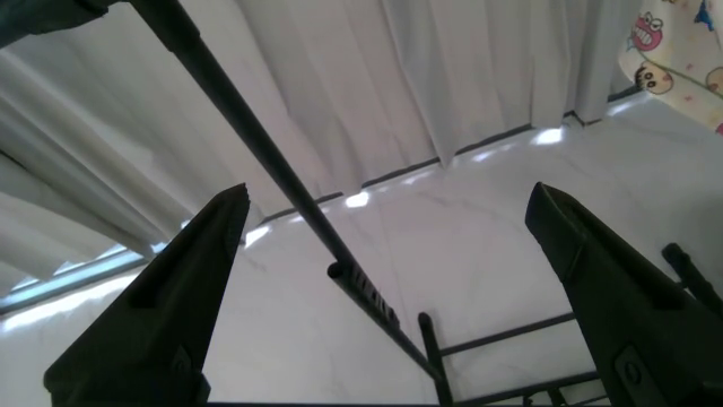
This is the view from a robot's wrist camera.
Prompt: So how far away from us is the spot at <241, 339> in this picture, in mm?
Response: Around 1335 millimetres

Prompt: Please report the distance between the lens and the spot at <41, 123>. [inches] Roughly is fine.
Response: Around 43 inches

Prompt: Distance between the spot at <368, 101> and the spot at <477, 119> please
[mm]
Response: Around 431 millimetres

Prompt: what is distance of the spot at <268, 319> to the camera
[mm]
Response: Around 1348 millimetres

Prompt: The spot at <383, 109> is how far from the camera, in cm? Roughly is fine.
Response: Around 131 centimetres

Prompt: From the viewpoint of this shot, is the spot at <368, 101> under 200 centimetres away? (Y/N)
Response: Y

